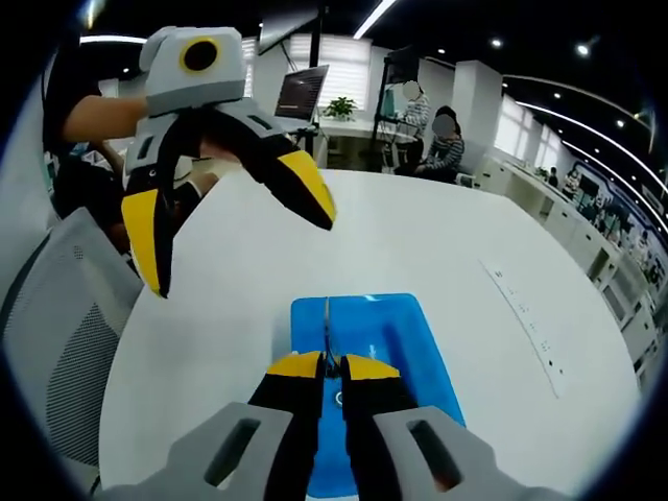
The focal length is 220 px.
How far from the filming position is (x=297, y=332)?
0.573ft

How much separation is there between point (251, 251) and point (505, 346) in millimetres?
400

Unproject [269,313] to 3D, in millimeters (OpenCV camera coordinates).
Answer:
(-76, 68, 239)

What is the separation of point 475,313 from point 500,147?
17.719 feet

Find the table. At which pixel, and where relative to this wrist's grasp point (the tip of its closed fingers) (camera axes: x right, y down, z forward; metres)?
(438, 240), offset (0.199, -0.089, 0.275)

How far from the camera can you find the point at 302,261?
0.315 m

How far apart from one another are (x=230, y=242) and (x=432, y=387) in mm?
340

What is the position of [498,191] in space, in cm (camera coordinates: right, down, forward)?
(221.1, -85.6, 230.9)

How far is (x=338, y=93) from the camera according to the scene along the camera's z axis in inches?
130.31

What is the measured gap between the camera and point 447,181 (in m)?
1.843

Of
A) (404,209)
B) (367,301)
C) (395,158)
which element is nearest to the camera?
(367,301)

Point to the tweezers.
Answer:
(327,325)

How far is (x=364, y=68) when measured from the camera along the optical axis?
3.011 meters

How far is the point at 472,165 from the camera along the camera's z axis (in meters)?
1.802

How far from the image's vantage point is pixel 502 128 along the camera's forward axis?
323.2 centimetres

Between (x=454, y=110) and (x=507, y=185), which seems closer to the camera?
(x=507, y=185)

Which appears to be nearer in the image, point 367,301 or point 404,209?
point 367,301

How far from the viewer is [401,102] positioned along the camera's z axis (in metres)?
1.471

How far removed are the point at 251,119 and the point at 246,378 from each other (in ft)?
0.715

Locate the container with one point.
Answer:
[409,344]
